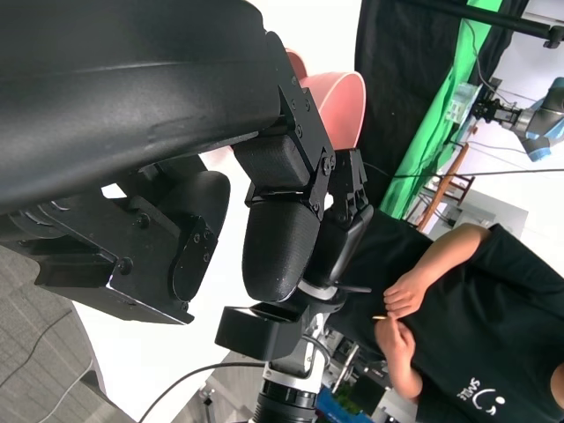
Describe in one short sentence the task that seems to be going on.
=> Black robot grippers seem to be handling pink dishware at a white table.
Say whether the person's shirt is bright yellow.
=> No, it's black.
Is the point at (173, 356) less than 0.95 feet away from where the picture was taken? Answer yes or no.
=> no
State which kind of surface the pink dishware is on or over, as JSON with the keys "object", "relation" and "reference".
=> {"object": "pink dishware", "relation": "on or over", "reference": "white table"}
